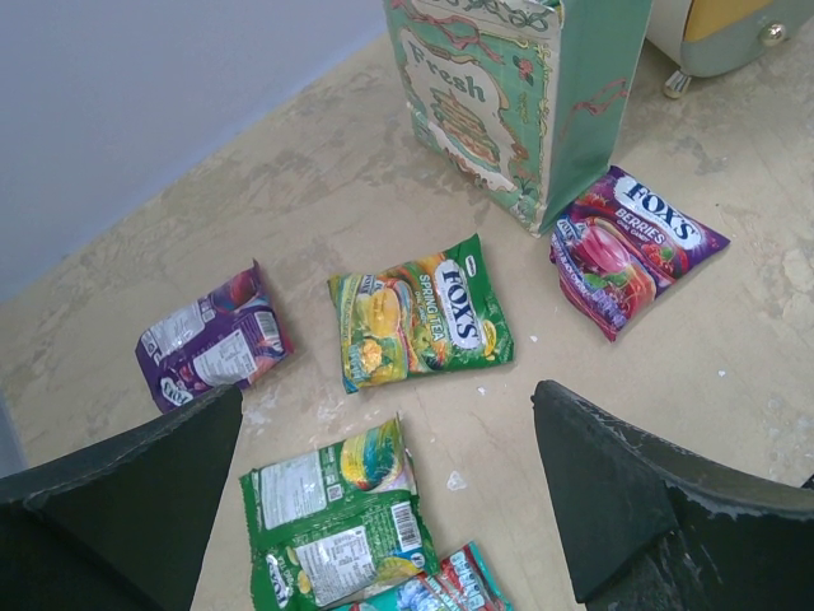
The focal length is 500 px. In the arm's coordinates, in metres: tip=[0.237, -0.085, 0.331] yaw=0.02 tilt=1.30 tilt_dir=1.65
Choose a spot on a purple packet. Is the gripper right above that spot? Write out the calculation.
Purple packet: pixel (221, 340)
Spot straight below the gripper: (467, 498)
Error right in the picture ≈ -0.237 m
Error up in the picture ≈ 0.151 m
Picture right, in the arm's axes = (cos(yaw), sin(yaw)) = (cos(0.02), sin(0.02)) = (1.000, 0.020)
Picture up, in the arm's axes = (-sin(yaw), cos(yaw)) = (-0.020, 1.000)
Move = error right × picture right + error up × picture up = -0.237 × (1.000, 0.020) + 0.151 × (-0.020, 1.000) = (-0.240, 0.146) m
New position = tip + move = (0.237, -0.085) + (-0.240, 0.146) = (-0.003, 0.061) m
Length of the move = √((-0.240)² + 0.146²) = 0.281 m
Lined up (within 0.02 m)? 0.281 ≥ 0.02, so no
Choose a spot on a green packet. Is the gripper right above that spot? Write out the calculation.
Green packet: pixel (422, 317)
Spot straight below the gripper: (467, 498)
Error right in the picture ≈ -0.032 m
Error up in the picture ≈ 0.159 m
Picture right, in the arm's axes = (cos(yaw), sin(yaw)) = (cos(0.02), sin(0.02)) = (1.000, 0.020)
Picture up, in the arm's axes = (-sin(yaw), cos(yaw)) = (-0.020, 1.000)
Move = error right × picture right + error up × picture up = -0.032 × (1.000, 0.020) + 0.159 × (-0.020, 1.000) = (-0.035, 0.158) m
New position = tip + move = (0.237, -0.085) + (-0.035, 0.158) = (0.202, 0.073) m
Length of the move = √((-0.035)² + 0.158²) = 0.162 m
Lined up (within 0.02 m)? 0.162 ≥ 0.02, so no
